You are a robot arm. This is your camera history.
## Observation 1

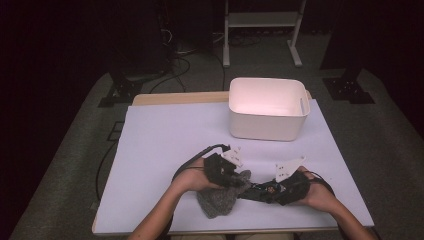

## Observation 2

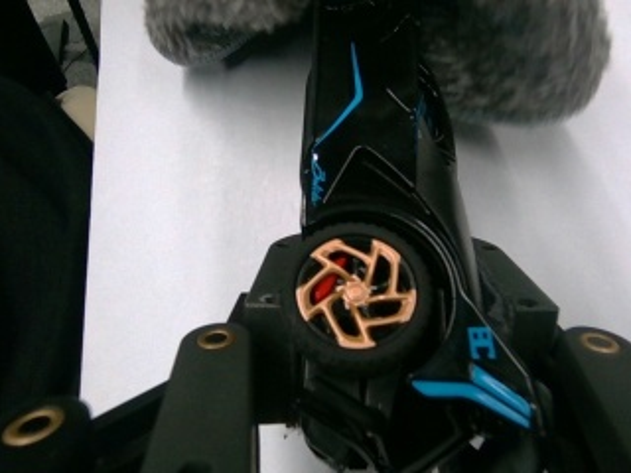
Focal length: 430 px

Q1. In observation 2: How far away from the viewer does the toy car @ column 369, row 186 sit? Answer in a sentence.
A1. It's 69 millimeters away.

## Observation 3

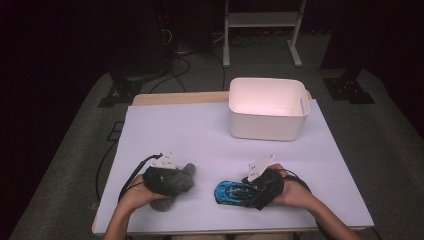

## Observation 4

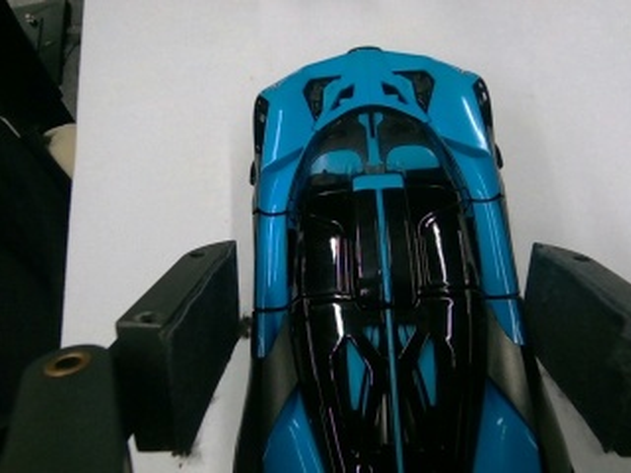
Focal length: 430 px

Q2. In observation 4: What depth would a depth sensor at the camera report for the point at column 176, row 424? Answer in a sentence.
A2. It's 69 millimeters away.

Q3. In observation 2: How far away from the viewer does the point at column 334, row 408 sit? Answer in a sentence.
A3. It's about 64 millimeters away.

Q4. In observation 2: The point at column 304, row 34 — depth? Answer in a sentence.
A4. The depth is 184 millimeters.

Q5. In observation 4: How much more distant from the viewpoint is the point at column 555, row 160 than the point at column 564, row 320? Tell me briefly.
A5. 53 millimeters behind.

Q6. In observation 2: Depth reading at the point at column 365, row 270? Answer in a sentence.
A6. It's about 63 millimeters away.

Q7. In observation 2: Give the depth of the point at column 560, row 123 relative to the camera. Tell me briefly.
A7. Roughly 148 millimeters from the viewpoint.

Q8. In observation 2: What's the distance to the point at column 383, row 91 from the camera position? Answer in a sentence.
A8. It's about 79 millimeters away.

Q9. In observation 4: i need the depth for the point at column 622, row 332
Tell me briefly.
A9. 64 millimeters from the camera.

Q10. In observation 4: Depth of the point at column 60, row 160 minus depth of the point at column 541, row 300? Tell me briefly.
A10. by 188 millimeters

